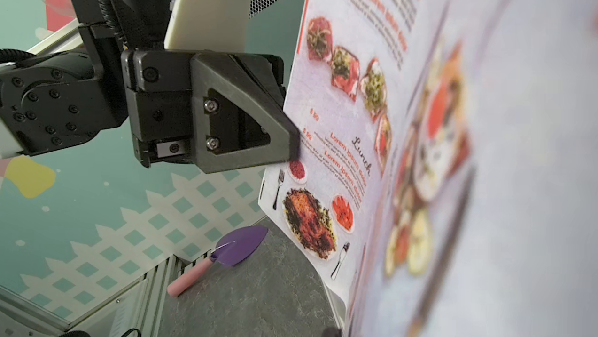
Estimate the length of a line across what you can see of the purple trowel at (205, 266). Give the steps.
Real size ≈ 21.7 cm
Opposite edges: (168, 291), (264, 227)
Size in pixels = √((264 - 168)² + (291 - 227)²) = 115 px
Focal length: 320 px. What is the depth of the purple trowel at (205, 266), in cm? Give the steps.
Depth = focal length · real size / size in pixels = 320 · 21.7 / 115 = 60.4 cm
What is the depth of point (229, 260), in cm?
60.6
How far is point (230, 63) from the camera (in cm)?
19.0
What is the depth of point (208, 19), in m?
0.192
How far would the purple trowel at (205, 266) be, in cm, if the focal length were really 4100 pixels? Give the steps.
Depth = focal length · real size / size in pixels = 4100 · 21.7 / 115 = 773.7 cm
